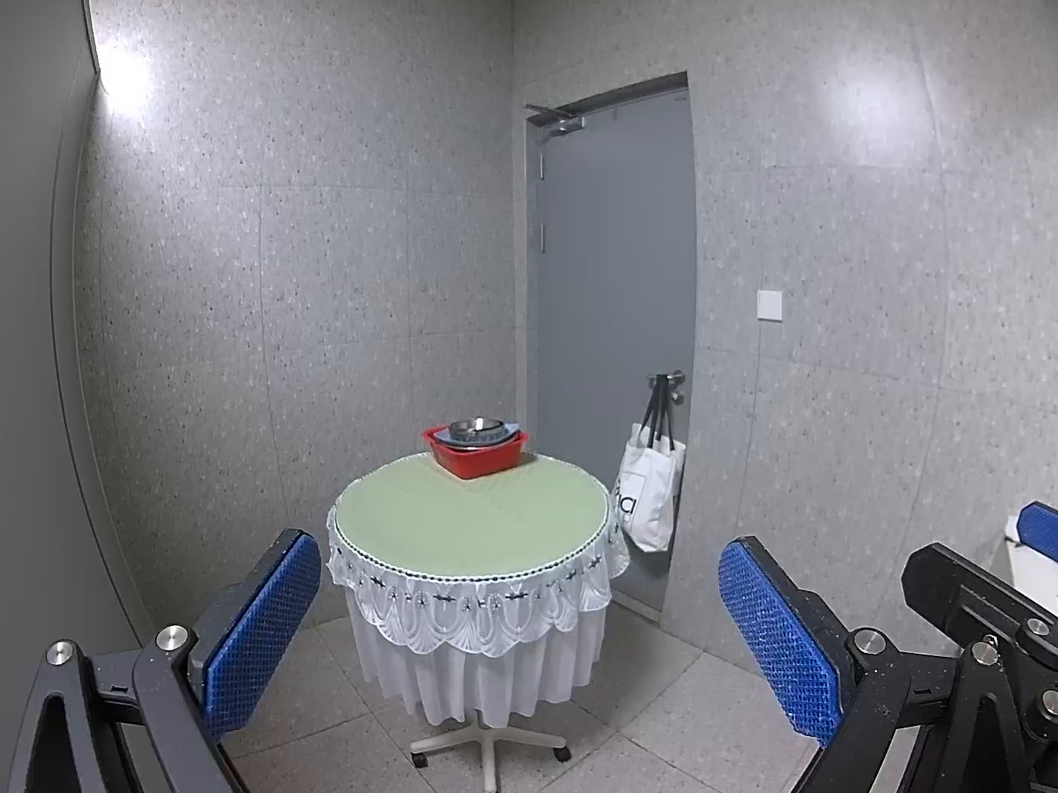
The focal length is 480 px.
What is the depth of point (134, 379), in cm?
118.0
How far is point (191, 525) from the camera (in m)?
1.356
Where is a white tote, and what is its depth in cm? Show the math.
Location: (650, 474)
Edges: (637, 546), (663, 386)
Size in pixels = √((663 - 637)² + (546 - 386)²) = 162 px
Real size ≈ 59.6 cm
Depth = focal length × real size / size in pixels = 480 × 59.6 / 162 = 176.6 cm
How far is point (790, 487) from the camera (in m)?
1.321
